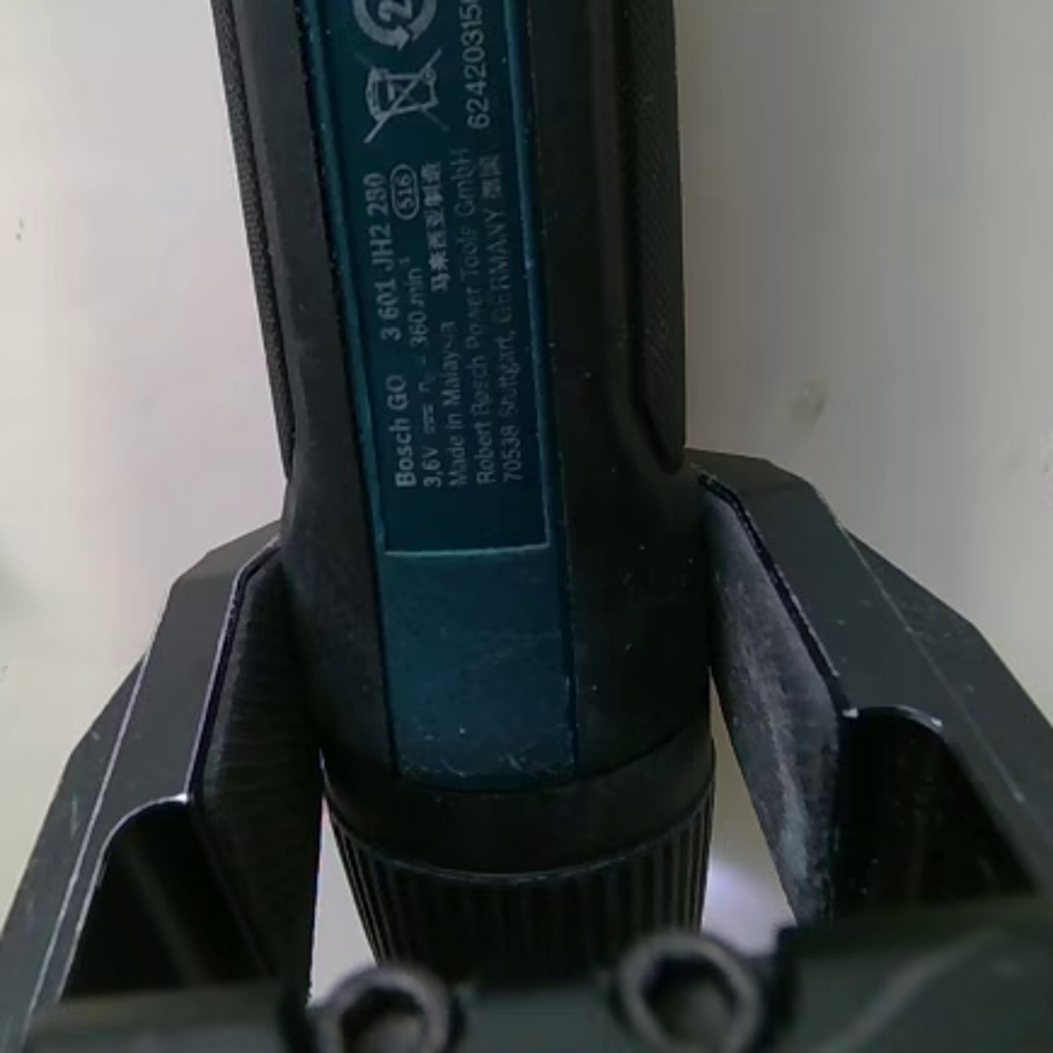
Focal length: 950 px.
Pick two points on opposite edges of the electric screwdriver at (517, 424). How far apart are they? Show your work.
Real size ≈ 3.1 cm
Opposite edges: (282, 437), (684, 415)
Apparent size = √((684 - 282)² + (437 - 415)²) = 403 px
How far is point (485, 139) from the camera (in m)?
0.06
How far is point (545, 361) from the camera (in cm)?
6.6
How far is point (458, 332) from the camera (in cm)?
6.6
